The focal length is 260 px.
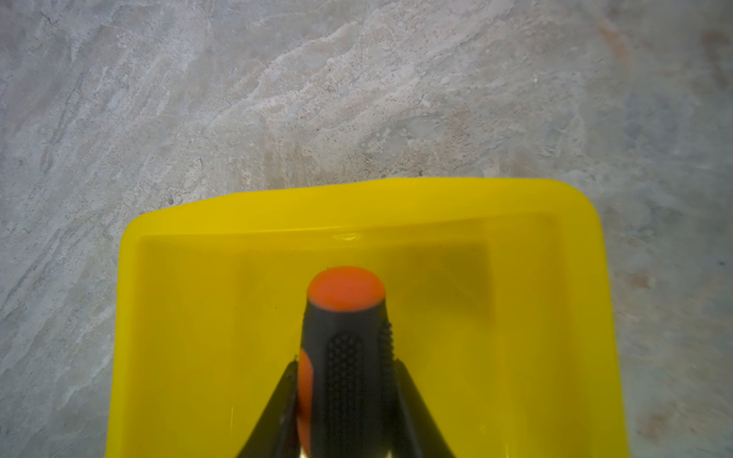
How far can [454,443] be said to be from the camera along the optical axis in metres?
0.141

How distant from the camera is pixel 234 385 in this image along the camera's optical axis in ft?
0.529

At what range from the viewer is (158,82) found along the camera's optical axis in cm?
21.2

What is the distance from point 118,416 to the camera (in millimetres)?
98

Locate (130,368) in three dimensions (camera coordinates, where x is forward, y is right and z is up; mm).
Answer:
(101, -97, -53)

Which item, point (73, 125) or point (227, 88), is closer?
point (227, 88)

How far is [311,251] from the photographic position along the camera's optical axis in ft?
0.538

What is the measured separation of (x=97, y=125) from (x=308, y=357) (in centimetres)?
29.9

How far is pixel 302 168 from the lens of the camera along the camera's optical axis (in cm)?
17.8

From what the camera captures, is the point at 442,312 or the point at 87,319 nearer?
the point at 442,312

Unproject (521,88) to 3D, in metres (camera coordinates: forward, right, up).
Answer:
(0.159, 0.090, 0.077)

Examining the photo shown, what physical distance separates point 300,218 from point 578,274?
0.287ft

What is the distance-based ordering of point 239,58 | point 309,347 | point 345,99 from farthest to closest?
1. point 239,58
2. point 345,99
3. point 309,347

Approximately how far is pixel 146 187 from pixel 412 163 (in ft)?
0.694

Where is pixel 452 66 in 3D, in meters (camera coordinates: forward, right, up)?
(0.167, 0.053, 0.095)

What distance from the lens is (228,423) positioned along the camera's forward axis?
15.5 cm

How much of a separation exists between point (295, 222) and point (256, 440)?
61 millimetres

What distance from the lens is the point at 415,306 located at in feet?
0.496

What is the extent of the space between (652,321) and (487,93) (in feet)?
0.447

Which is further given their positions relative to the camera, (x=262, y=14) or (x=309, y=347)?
(x=262, y=14)

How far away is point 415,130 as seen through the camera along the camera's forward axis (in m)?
0.167

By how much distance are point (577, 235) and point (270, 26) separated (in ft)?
0.761

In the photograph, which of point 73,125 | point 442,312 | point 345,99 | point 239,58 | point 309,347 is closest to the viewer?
point 309,347
